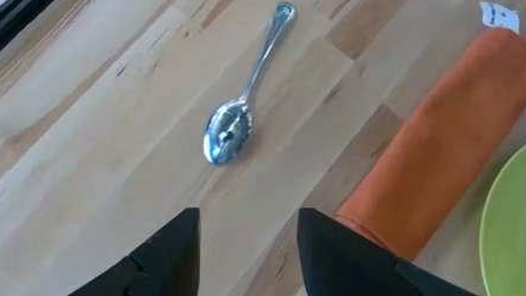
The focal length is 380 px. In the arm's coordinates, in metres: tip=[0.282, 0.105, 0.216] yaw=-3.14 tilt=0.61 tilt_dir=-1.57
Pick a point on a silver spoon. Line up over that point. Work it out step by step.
Silver spoon: pixel (242, 99)
Going straight down, the gripper lands at: (235, 252)
Gap right in the picture ≈ 0.008 m
Gap up in the picture ≈ 0.142 m
Picture right, in the arm's axes = (cos(yaw), sin(yaw)) = (cos(-3.14), sin(-3.14)) = (-1.000, -0.002)
Picture up, in the arm's axes = (-sin(yaw), cos(yaw)) = (0.002, -1.000)
Move = gap right * picture right + gap up * picture up = 0.008 * (-1.000, -0.002) + 0.142 * (0.002, -1.000) = (-0.008, -0.142) m
Target = tip + move = (0.282, 0.105) + (-0.008, -0.142) = (0.274, -0.037) m
Distance to move = sqrt((-0.008)^2 + (-0.142)^2) = 0.142 m
Lined up before the move (within 0.02 m)? 0.142 >= 0.02, so no
